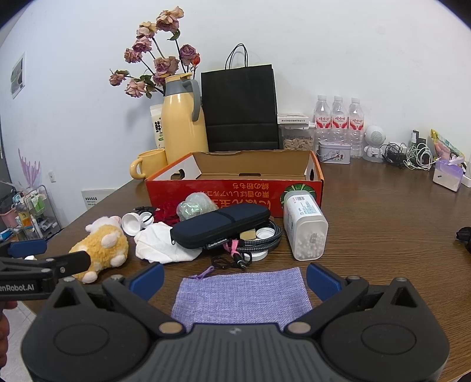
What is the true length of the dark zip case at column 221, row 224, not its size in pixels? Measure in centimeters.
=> 14.0 centimeters
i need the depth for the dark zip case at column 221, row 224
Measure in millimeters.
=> 283 millimeters
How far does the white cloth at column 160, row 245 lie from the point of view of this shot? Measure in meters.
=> 0.307 meters
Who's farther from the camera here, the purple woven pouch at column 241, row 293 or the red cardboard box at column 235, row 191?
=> the red cardboard box
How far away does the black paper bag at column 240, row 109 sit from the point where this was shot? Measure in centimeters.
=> 67.5 centimeters
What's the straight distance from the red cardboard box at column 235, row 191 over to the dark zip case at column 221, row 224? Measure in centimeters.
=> 9.9 centimeters
